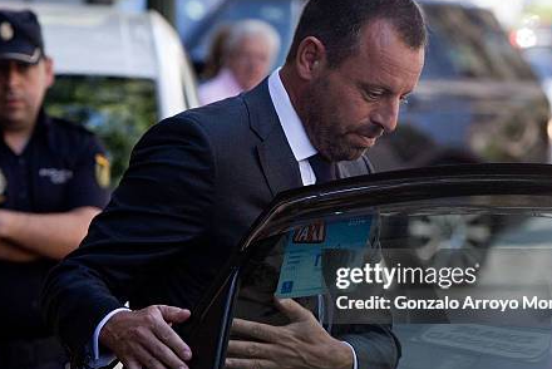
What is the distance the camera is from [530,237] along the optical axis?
222 inches

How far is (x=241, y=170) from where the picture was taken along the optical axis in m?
5.68

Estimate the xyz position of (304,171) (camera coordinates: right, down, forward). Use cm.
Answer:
(5, -2, 588)

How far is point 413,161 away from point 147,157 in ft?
52.4

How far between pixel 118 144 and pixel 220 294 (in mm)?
5615

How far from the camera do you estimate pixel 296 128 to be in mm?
5851

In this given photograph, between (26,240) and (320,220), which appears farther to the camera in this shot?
(26,240)

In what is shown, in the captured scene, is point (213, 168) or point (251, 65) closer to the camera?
point (213, 168)

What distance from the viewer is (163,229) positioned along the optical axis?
18.4 ft

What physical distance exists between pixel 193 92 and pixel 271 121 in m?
6.45

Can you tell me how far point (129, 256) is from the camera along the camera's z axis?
566 centimetres

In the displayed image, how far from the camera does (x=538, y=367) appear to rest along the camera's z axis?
4.90m

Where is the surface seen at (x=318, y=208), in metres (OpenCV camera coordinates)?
(0.07, 0.04, 5.36)

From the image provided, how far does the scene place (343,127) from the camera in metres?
5.78

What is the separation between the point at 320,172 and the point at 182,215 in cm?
43

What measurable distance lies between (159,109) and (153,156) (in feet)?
17.5

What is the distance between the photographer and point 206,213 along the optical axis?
5.63m

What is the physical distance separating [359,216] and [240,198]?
403 millimetres

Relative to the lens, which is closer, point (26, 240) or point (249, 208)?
point (249, 208)

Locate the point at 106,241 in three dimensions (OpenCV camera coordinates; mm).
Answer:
(-295, 99, 5691)

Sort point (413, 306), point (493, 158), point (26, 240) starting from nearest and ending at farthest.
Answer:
point (413, 306)
point (26, 240)
point (493, 158)

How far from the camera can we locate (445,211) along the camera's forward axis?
5.32m

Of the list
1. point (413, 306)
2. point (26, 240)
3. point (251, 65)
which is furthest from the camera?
point (251, 65)
